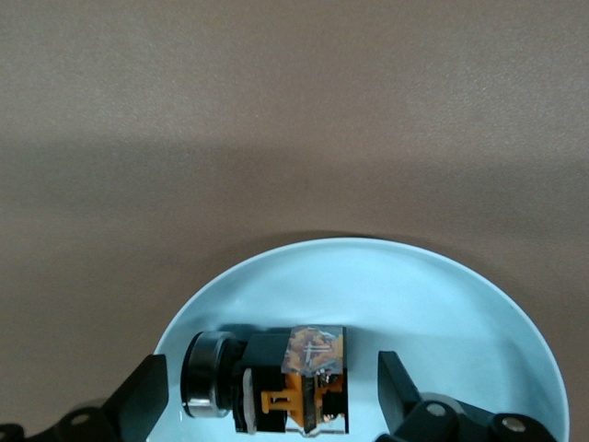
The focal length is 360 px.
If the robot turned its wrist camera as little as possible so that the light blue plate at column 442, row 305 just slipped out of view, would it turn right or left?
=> Left
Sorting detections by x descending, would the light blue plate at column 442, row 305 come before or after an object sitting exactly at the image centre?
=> Before
